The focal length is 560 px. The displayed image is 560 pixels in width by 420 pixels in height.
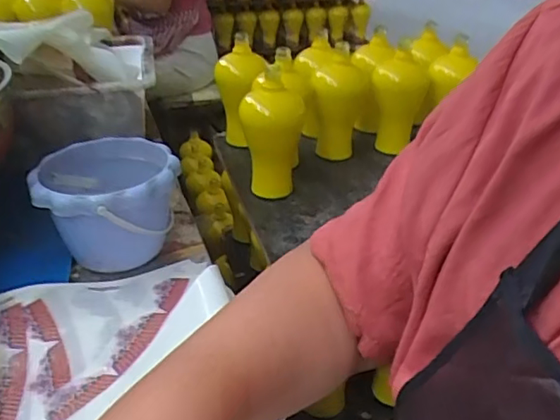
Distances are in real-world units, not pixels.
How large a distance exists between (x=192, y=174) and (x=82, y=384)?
142.7 centimetres

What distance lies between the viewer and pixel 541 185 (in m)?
0.240

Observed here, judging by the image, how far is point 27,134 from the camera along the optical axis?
2.601ft

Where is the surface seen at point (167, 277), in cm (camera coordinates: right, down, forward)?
(-12.6, 7.5, 62.7)

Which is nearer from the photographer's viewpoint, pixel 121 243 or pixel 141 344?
pixel 141 344

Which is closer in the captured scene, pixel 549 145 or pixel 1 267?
pixel 549 145

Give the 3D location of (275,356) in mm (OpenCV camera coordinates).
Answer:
(-2, 79, 301)

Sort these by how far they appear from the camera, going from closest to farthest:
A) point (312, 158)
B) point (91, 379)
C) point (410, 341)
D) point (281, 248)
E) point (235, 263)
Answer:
point (410, 341)
point (91, 379)
point (281, 248)
point (312, 158)
point (235, 263)

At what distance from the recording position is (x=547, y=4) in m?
0.260

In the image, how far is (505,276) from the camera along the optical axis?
251mm

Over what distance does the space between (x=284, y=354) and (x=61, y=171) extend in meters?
0.453

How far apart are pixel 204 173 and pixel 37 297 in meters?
1.326

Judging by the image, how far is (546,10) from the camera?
25.6 cm

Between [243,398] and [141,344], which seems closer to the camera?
[243,398]

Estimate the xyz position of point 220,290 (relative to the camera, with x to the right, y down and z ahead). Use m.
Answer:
(-0.062, 0.085, 0.587)

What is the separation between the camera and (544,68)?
0.784ft

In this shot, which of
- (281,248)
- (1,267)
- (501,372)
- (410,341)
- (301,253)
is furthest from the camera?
(281,248)

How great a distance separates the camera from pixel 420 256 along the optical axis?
28.8 centimetres

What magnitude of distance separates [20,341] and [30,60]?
437 millimetres

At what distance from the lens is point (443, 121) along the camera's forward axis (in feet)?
0.909

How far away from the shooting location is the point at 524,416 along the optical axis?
221 mm

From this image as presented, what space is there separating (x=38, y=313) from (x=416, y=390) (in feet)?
1.345

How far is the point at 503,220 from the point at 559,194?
0.027m
